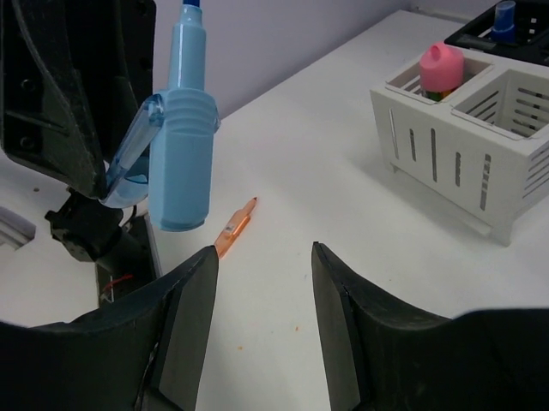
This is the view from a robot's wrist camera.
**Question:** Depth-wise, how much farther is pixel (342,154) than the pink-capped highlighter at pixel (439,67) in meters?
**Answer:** Something like 0.194 m.

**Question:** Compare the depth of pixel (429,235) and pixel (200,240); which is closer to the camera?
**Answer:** The closer one is pixel (429,235).

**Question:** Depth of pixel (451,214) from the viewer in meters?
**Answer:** Close to 0.400 m.

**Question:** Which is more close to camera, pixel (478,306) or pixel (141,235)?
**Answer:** Looks like pixel (478,306).

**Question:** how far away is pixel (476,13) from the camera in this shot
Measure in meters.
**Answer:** It's roughly 0.654 m from the lens.

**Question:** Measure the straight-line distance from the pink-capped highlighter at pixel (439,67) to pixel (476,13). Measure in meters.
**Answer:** roughly 0.451 m

